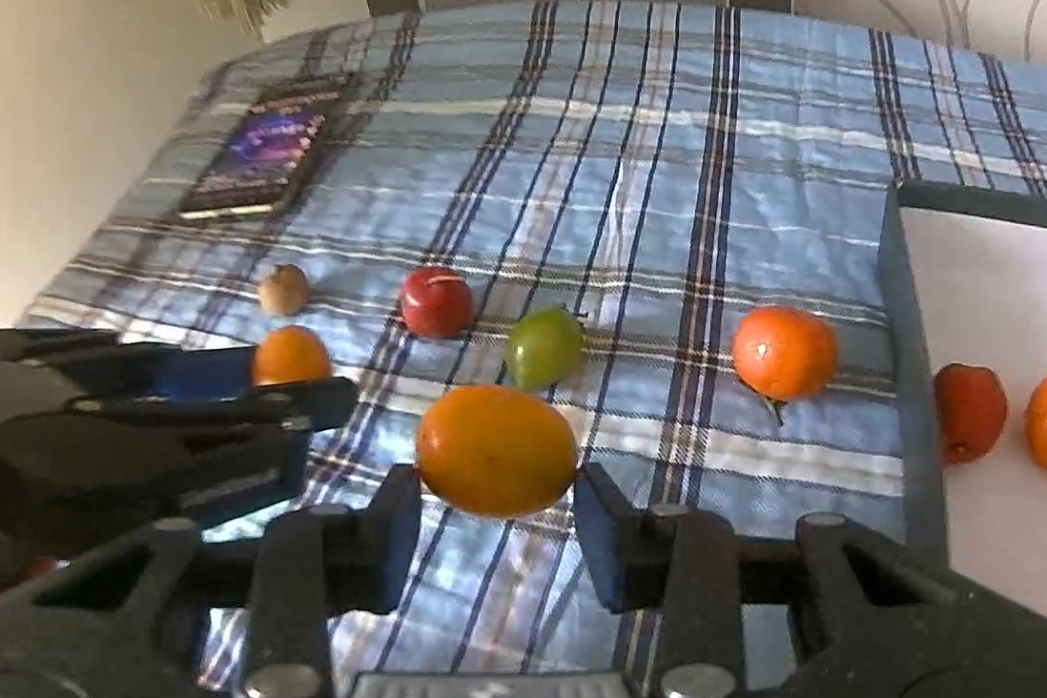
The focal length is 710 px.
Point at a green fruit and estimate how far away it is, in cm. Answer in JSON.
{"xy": [547, 338], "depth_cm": 26.5}
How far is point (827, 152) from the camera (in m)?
0.354
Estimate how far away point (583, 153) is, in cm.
38.4
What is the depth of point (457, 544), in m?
0.228
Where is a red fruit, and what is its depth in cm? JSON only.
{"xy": [971, 398], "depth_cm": 19.4}
